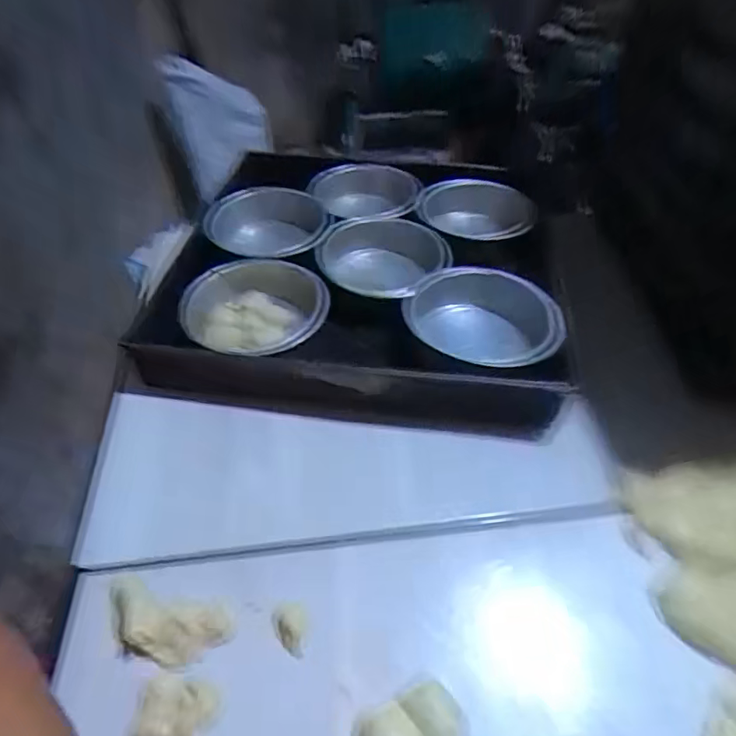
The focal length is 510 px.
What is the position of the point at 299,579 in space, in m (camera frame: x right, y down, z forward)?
(-0.056, 0.173, 0.416)

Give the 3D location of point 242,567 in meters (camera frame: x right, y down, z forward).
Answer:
(-0.104, 0.165, 0.420)

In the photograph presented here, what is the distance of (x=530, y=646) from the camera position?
1.271 feet

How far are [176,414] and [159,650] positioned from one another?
246 mm

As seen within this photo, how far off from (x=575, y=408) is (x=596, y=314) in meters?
0.099

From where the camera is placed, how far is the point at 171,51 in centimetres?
165.5

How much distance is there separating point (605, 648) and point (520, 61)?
7.797ft

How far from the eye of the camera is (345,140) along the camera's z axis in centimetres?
240.6

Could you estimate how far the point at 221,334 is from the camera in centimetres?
57.8

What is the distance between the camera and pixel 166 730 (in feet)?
1.118

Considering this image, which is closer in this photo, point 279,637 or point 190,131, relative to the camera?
point 279,637

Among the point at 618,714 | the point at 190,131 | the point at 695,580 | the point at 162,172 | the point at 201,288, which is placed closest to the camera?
the point at 618,714

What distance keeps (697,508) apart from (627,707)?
0.176m

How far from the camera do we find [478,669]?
37.8cm

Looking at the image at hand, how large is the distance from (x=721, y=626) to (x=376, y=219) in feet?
1.864

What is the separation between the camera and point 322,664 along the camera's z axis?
38.1 cm

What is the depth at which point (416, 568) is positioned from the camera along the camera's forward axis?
0.424 metres

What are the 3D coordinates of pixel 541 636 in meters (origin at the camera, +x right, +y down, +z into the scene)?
(0.133, 0.206, 0.392)

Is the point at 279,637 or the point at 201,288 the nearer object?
the point at 279,637

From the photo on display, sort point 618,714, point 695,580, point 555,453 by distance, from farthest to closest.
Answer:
point 555,453 > point 695,580 > point 618,714

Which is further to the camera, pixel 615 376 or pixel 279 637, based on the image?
pixel 615 376

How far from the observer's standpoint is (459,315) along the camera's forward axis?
2.077 ft

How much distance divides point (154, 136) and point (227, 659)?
2.006m
